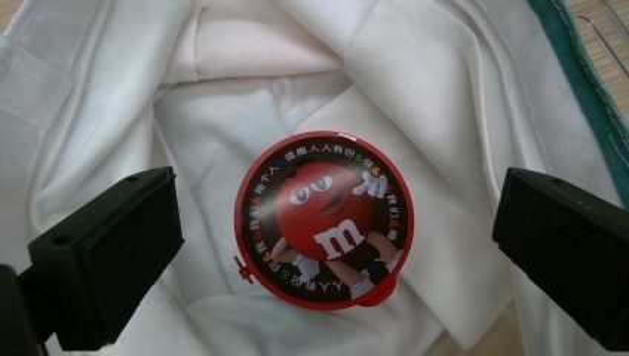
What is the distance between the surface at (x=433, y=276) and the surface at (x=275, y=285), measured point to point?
roughly 9.5 cm
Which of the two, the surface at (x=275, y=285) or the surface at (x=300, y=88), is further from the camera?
the surface at (x=300, y=88)
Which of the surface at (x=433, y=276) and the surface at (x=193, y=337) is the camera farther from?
the surface at (x=433, y=276)
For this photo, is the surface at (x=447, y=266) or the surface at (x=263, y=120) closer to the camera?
the surface at (x=447, y=266)
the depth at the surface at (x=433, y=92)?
roughly 16.8 cm
